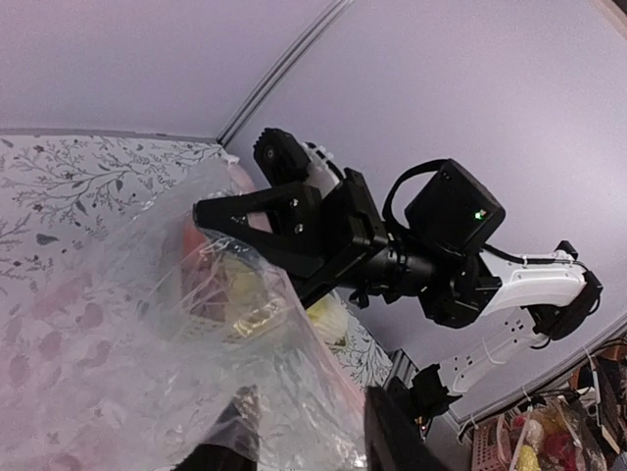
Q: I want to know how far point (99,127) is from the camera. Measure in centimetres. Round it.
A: 54
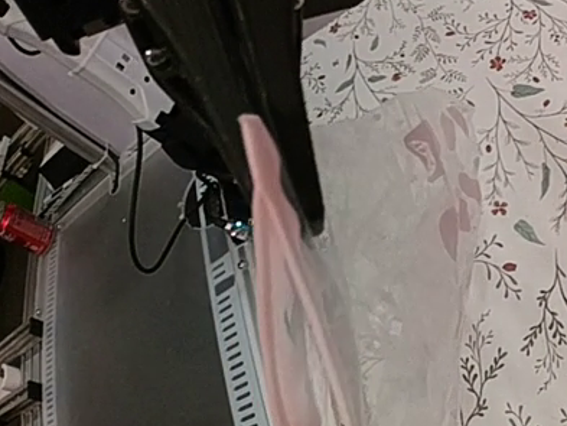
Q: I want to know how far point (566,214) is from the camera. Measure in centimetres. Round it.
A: 35
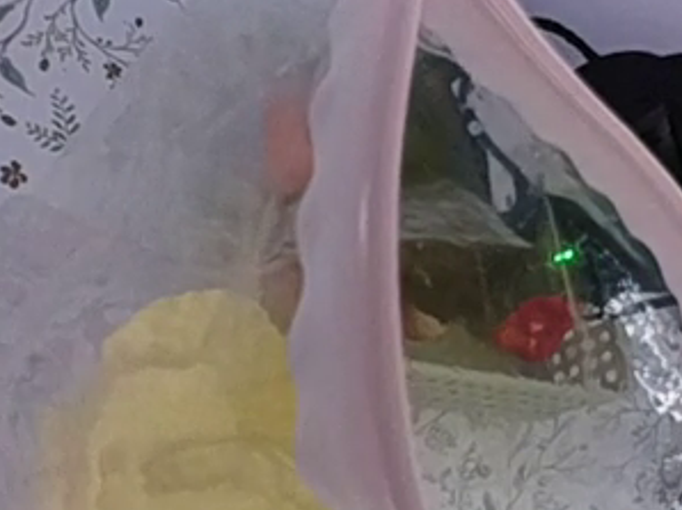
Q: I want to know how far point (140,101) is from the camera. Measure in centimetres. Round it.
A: 47
